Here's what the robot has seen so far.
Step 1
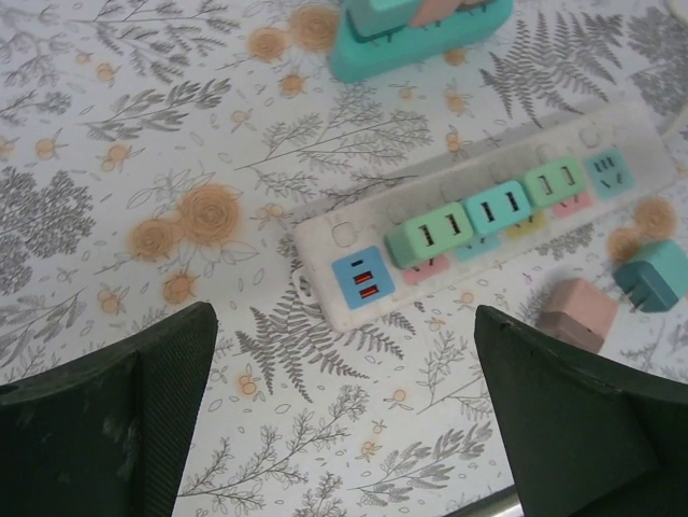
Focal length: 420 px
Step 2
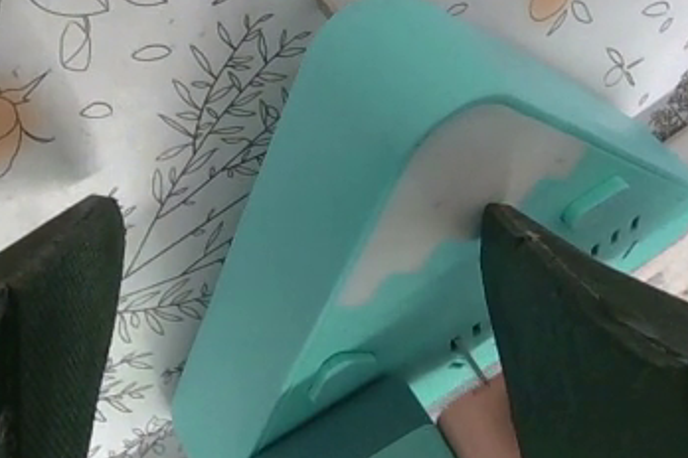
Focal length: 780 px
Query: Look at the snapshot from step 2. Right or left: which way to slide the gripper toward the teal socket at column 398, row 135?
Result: Right
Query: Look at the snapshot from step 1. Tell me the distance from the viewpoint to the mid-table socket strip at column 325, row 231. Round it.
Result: Roughly 11 in
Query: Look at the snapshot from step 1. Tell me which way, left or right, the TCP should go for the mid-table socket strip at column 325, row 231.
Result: Left
